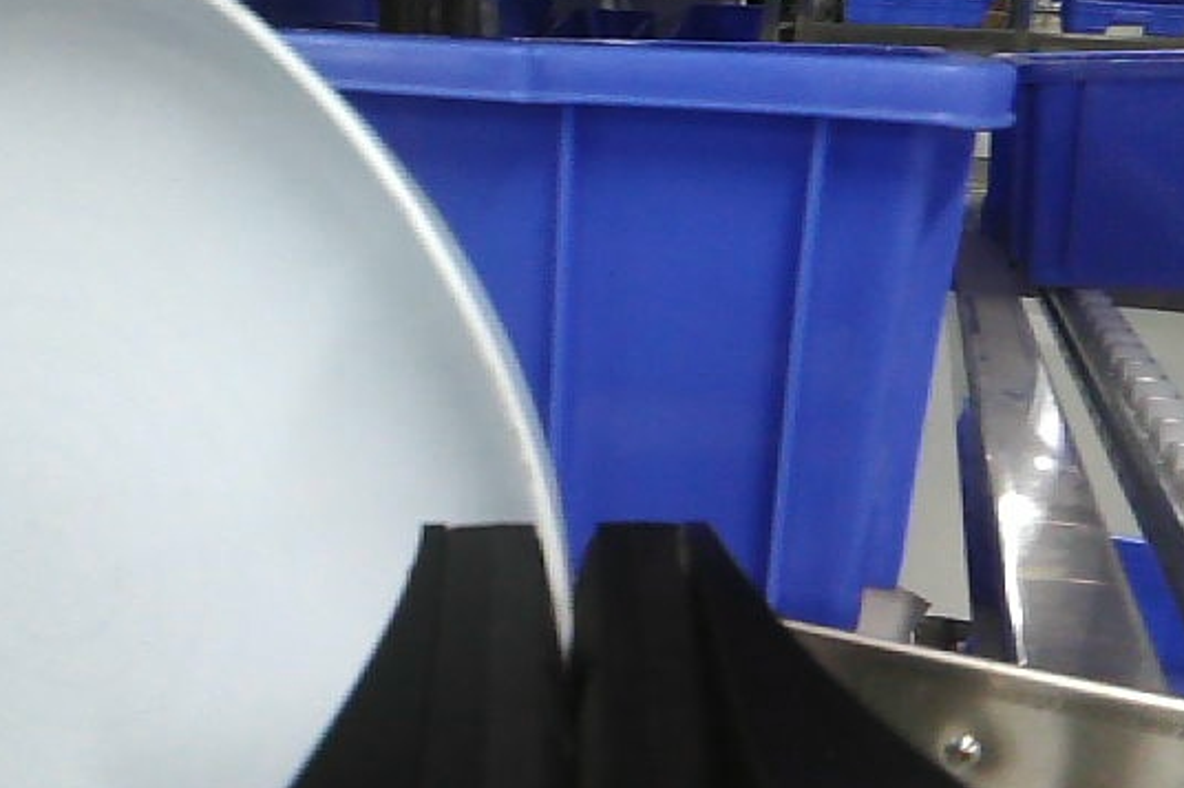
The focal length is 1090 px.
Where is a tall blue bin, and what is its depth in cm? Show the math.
Location: (1127, 171)
Endpoints: (1123, 54), (1123, 285)
Span in pixels = 285 − 54 = 231 px
Physical span ≈ 17.2 cm
Depth = focal length × physical span / span in pixels = 1090 × 17.2 / 231 = 81.2 cm
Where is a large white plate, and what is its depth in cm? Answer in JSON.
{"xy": [182, 365], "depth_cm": 18.2}
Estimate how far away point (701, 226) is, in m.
0.302
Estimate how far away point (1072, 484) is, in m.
0.449
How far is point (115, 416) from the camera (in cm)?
18.6
